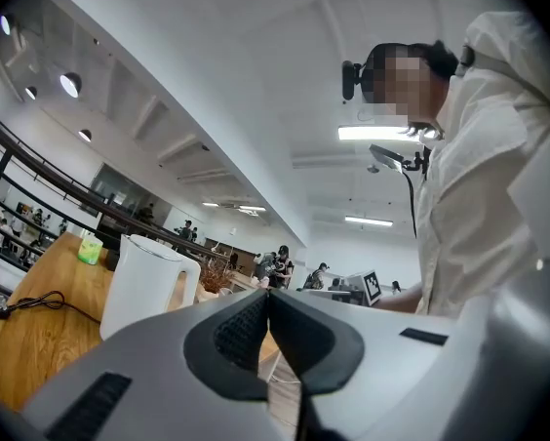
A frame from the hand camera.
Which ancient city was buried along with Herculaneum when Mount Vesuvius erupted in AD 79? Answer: Pompeii
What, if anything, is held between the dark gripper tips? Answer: The gripper isn't holding anything.
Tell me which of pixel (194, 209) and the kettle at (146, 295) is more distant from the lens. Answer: pixel (194, 209)
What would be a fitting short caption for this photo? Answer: Gripper's view of a busy indoor workspace
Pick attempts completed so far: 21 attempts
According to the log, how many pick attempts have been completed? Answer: 21 pick attempts have been completed.
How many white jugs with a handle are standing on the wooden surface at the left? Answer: Just one.
